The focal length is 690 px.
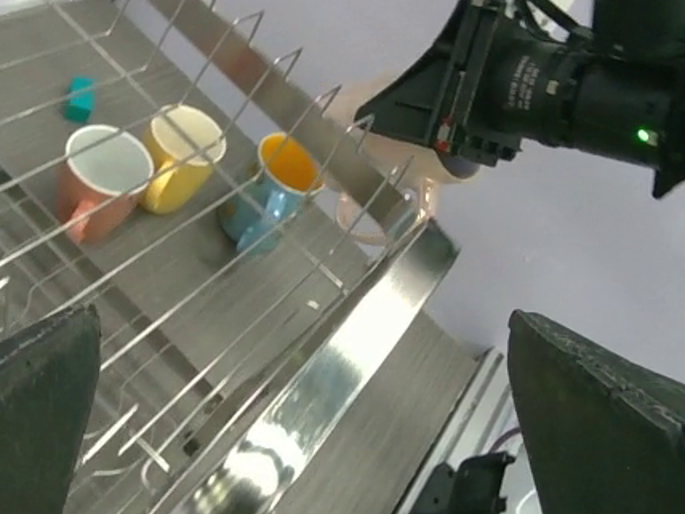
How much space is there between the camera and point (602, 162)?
0.751 m

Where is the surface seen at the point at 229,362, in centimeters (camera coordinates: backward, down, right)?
(-70.4, 10.7, -11.5)

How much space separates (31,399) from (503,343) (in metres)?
0.858

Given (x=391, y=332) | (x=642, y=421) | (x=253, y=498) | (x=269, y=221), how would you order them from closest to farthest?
(x=642, y=421) < (x=253, y=498) < (x=391, y=332) < (x=269, y=221)

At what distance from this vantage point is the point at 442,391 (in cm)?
84.2

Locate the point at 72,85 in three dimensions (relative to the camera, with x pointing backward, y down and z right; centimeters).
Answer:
(-76.9, -19.5, -30.8)

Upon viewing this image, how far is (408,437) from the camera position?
77.6cm

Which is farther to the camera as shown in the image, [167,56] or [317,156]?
[167,56]

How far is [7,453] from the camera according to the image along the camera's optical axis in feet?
0.341

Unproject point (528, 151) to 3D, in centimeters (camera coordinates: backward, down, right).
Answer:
(-78.4, -11.9, 20.9)

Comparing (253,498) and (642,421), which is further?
(253,498)

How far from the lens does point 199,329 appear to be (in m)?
0.707

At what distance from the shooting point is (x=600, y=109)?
1.196 ft

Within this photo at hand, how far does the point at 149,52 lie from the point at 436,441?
0.616 metres

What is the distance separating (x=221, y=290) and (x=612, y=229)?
438 millimetres

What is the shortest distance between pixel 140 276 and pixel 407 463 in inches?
13.68

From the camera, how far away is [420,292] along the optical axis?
26.2 cm

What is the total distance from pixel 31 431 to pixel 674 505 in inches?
3.75

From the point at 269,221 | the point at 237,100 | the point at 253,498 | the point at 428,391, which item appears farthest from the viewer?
the point at 237,100

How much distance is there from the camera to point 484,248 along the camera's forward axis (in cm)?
87.1

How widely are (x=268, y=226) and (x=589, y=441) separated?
65.7 cm

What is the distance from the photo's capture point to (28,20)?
81.4 centimetres

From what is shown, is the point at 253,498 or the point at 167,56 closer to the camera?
the point at 253,498
